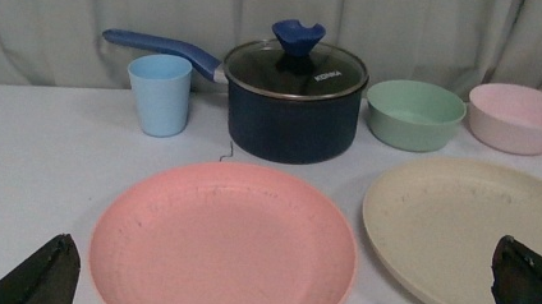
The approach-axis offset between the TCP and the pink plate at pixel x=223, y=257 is 26.3cm.
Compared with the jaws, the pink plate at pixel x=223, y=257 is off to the left.
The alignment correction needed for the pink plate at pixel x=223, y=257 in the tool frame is 1.4cm left and 25.6cm down.
